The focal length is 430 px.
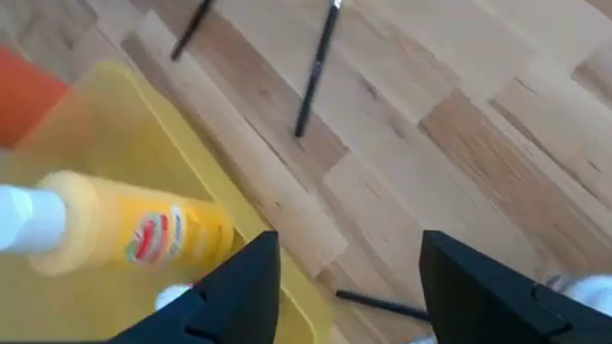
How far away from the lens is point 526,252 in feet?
0.864

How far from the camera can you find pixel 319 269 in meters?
0.304

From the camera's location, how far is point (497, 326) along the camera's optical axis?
6.8 centimetres

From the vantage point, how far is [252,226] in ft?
0.981

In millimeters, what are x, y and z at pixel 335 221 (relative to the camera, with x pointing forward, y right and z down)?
(306, 22, 36)

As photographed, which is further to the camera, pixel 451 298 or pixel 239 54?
pixel 239 54

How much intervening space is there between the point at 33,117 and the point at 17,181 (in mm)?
58

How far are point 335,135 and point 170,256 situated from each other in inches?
5.62

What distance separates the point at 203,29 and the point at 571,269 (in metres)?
0.333

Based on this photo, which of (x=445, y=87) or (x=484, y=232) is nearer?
(x=484, y=232)

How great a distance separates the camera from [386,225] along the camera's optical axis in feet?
0.966

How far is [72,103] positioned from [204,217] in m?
0.139

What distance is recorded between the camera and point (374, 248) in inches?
11.57

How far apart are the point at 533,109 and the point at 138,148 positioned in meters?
0.311

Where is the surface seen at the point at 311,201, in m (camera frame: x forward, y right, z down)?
(0.315, 0.005, 0.022)

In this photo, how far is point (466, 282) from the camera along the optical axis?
7.7cm

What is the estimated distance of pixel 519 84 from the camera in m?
0.282

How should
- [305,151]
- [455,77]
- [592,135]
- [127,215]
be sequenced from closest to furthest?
1. [127,215]
2. [592,135]
3. [455,77]
4. [305,151]

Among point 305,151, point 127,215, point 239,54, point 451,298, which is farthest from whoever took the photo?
point 239,54

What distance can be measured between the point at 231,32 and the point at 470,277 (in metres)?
0.333

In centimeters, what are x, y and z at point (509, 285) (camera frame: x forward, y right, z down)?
(7.2, 3.5, 1.9)

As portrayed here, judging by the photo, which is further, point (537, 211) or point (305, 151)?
point (305, 151)

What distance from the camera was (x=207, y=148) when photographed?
350 millimetres
